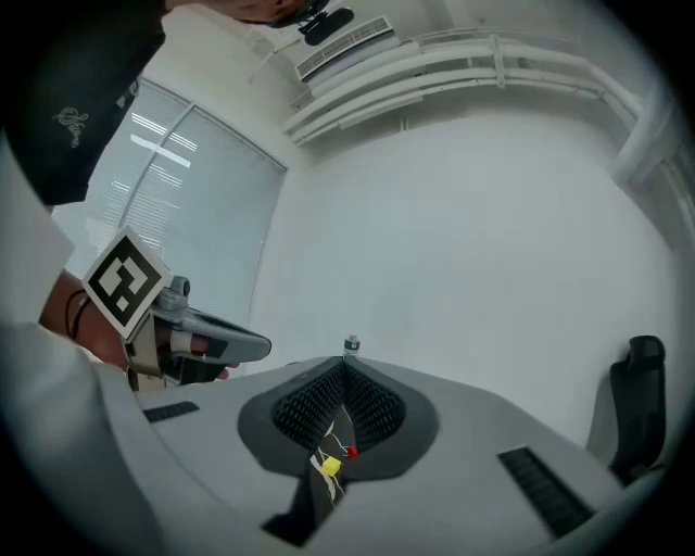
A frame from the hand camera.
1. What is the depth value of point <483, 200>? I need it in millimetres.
738
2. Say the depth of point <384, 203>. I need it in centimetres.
110.0
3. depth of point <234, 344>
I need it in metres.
0.135
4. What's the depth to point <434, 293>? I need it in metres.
0.811
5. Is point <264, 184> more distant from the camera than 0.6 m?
Yes.
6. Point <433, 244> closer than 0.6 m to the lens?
No.
